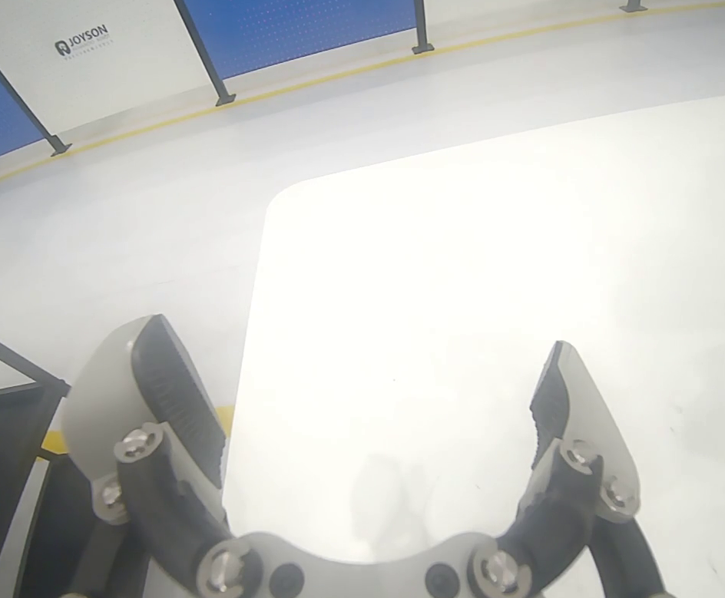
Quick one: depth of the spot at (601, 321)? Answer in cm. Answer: 26.6 cm
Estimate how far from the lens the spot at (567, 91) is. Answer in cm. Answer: 184.8 cm
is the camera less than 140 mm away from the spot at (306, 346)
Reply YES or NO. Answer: NO
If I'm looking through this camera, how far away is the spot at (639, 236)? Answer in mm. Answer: 308 mm
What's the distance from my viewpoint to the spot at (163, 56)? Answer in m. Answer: 2.477 m
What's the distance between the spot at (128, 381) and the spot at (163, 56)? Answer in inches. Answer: 123.8 in
